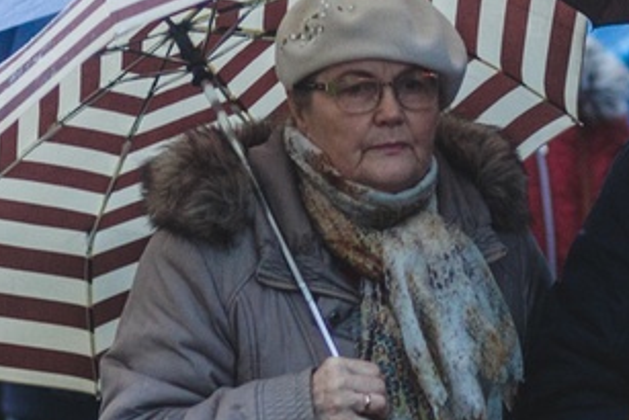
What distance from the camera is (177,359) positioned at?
25.3ft

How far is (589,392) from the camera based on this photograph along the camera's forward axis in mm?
7847

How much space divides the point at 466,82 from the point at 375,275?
1.60 meters

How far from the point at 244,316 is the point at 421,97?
510 mm

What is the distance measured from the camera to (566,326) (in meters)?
7.91

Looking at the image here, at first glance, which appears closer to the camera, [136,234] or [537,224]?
[136,234]

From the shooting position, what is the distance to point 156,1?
7488 millimetres

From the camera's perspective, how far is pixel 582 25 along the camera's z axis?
961cm

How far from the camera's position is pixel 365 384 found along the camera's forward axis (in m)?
7.56

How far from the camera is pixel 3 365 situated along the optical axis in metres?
8.84

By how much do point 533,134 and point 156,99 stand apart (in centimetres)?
85

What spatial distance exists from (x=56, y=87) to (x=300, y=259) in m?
0.59

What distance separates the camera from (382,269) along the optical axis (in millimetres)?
7875

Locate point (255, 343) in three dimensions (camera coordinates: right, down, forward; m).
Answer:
(-0.09, 0.21, 7.80)

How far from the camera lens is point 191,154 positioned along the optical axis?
7954 millimetres

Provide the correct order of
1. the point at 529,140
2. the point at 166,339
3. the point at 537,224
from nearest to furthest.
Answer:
the point at 166,339 → the point at 529,140 → the point at 537,224

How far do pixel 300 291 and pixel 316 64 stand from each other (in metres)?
0.38

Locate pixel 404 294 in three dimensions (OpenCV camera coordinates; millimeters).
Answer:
(142, 132, 7808)

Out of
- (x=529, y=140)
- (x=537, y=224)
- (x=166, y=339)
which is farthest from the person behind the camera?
(x=537, y=224)

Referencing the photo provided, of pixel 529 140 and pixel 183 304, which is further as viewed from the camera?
pixel 529 140

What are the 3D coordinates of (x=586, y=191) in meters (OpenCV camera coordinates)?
(0.64, -0.04, 11.72)

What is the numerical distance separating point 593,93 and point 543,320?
3693 millimetres
